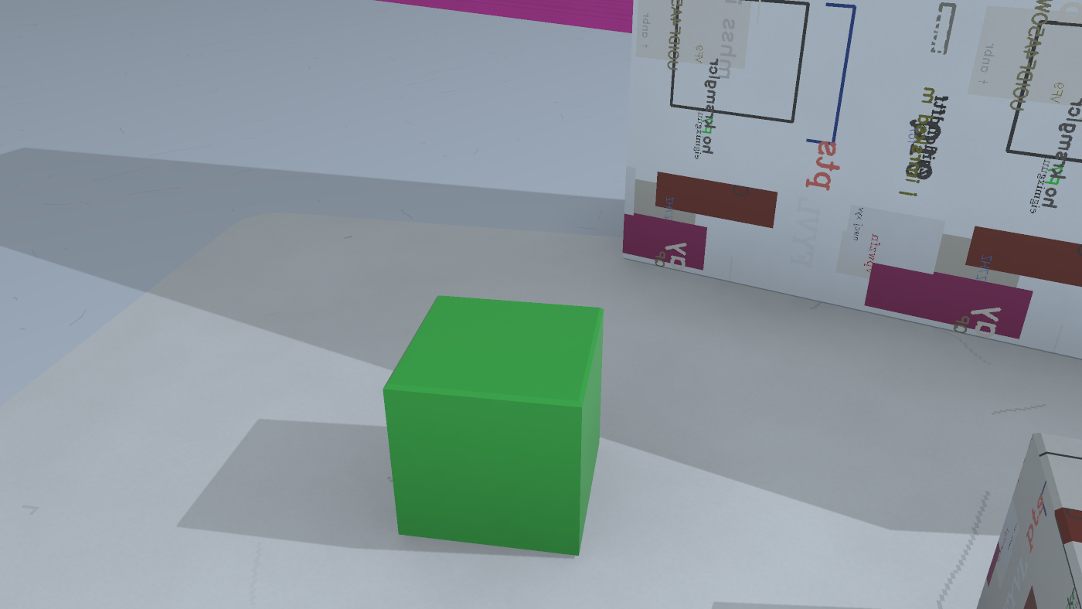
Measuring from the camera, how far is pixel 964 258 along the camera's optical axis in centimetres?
23.1

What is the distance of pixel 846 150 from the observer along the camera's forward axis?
0.767 ft

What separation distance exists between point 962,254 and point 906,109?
1.63 inches

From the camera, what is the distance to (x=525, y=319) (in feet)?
0.58

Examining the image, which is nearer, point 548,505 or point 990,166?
point 548,505

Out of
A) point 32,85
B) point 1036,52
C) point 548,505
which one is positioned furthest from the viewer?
point 32,85

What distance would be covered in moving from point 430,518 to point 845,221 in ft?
0.47

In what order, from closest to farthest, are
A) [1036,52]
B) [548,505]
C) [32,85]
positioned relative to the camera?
1. [548,505]
2. [1036,52]
3. [32,85]

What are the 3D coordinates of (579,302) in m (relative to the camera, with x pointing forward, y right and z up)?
(0.257, 0.011, 0.001)

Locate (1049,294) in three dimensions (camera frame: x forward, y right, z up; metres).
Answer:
(0.224, 0.130, 0.003)

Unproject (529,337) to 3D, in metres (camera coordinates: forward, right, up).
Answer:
(0.169, -0.002, -0.006)

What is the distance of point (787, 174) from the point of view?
9.62 inches

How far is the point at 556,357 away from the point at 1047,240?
13.8cm

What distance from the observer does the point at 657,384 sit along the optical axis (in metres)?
0.22

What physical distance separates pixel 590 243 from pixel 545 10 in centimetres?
55.9

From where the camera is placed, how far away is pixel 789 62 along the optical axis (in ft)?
0.76

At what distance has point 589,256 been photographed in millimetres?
285

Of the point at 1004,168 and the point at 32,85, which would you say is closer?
the point at 1004,168

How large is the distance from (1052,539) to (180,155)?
1.168 ft

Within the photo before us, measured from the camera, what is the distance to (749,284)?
26.4 centimetres

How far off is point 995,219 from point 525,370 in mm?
139

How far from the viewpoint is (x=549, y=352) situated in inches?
6.47

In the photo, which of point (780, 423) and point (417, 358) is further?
point (780, 423)
